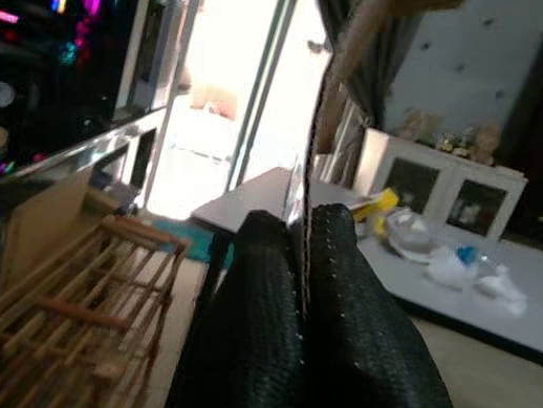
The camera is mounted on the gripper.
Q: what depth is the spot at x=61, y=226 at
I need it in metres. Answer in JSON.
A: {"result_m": 0.94}
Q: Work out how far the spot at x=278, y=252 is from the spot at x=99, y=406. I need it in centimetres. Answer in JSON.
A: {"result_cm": 71}
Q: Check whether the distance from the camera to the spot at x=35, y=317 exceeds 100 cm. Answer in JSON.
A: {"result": false}
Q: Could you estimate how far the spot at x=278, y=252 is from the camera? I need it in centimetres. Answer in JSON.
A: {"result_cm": 7}
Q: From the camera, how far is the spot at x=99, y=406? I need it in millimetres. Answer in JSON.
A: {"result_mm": 655}
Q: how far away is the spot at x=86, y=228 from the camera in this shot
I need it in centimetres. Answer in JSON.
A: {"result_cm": 107}
